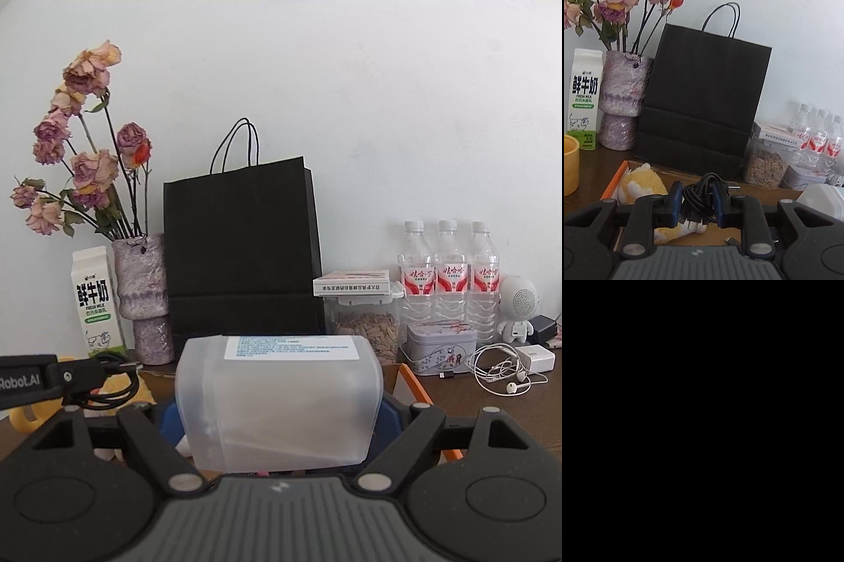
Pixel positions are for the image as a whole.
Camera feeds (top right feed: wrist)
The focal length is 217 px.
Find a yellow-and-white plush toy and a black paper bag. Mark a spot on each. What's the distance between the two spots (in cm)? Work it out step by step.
Yellow-and-white plush toy: at (644, 183), depth ≈ 25.2 cm
Black paper bag: at (702, 107), depth ≈ 48.6 cm
Gap in the image plane ≈ 13.9 cm
Depth gap = 48.6 - 25.2 = 23.4 cm
Distance = √(gap in the image plane² + depth gap²) = √(13.9² + 23.4²) = 27.2 cm
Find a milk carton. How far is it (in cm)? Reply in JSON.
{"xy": [585, 100], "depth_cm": 43.6}
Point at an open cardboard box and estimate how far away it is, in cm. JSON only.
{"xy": [618, 181], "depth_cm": 26.9}
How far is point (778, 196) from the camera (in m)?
0.36
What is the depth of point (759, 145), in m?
0.50
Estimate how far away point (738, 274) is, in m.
0.05
